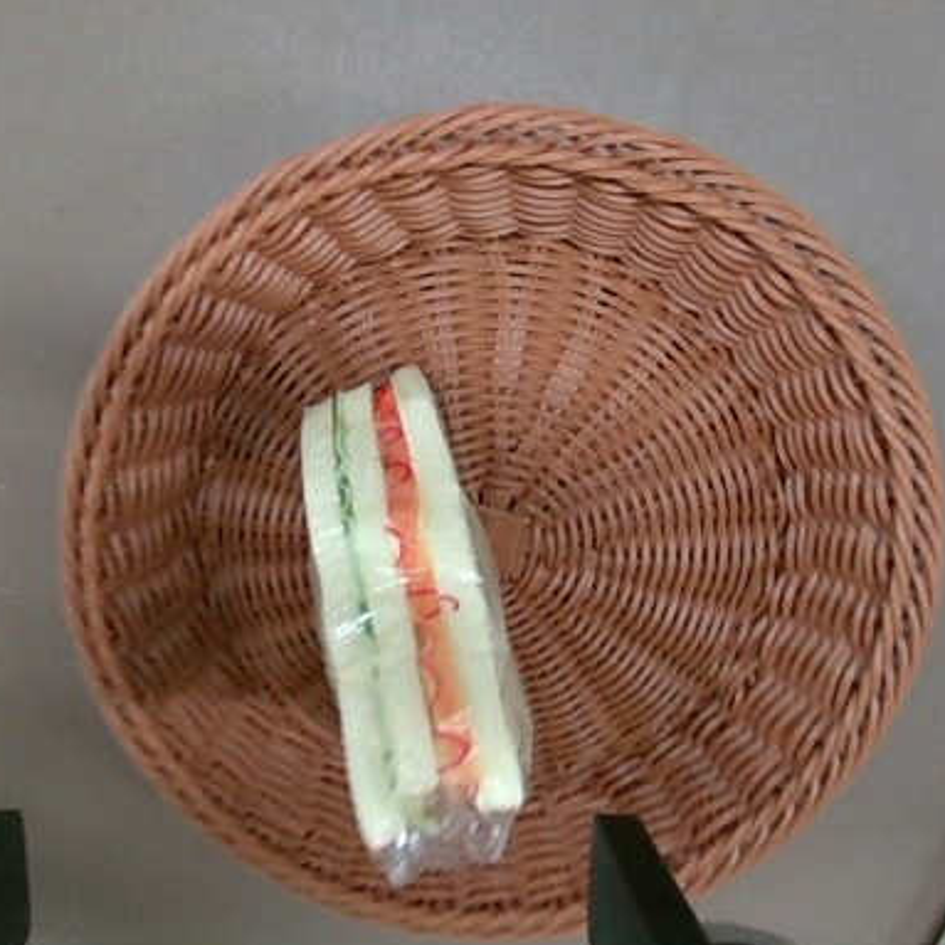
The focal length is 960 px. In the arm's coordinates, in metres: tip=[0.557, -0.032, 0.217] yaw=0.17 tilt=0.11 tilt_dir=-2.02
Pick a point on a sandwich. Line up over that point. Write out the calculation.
Sandwich: pixel (415, 620)
Spot straight below the gripper: (371, 586)
Offset right in the picture ≈ 0.014 m
Offset up in the picture ≈ -0.008 m
Picture right, in the arm's axes = (cos(yaw), sin(yaw)) = (cos(0.17), sin(0.17)) = (0.986, 0.169)
Picture up, in the arm's axes = (-sin(yaw), cos(yaw)) = (-0.169, 0.986)
Move = offset right · picture right + offset up · picture up = 0.014 · (0.986, 0.169) + (-0.008) · (-0.169, 0.986) = (0.015, -0.006) m
Goal = tip + move = (0.557, -0.032) + (0.015, -0.006) = (0.572, -0.038) m
Distance to move = √(0.015² + (-0.006)²) = 0.016 m
Lined up before moving (within 0.02 m)? 0.016 < 0.02, so yes
